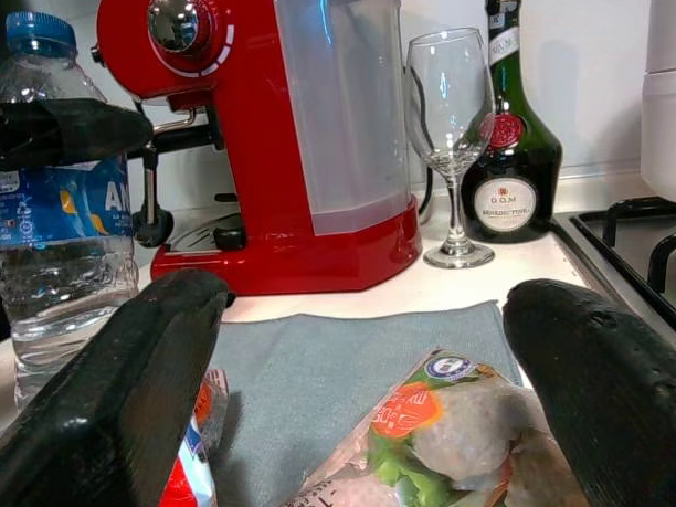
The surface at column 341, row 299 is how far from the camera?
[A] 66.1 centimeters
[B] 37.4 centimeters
B
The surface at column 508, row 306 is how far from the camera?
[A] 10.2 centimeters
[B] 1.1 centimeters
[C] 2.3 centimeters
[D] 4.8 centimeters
A
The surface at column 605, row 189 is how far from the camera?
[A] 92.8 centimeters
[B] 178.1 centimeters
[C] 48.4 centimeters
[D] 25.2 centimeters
C
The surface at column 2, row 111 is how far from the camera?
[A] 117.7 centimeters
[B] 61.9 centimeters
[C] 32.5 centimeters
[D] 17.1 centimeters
D
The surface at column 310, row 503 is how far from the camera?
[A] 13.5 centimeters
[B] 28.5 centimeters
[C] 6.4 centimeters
A
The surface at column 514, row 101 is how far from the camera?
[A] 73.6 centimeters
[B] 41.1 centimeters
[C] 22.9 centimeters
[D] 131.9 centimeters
B
